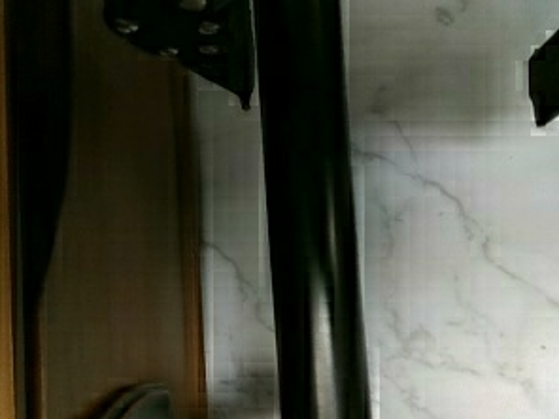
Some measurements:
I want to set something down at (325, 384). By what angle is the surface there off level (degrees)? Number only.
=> 9
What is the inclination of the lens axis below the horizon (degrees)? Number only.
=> 81
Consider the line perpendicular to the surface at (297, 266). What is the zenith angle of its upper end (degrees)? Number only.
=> 13
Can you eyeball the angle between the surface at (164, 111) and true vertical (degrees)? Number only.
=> 2
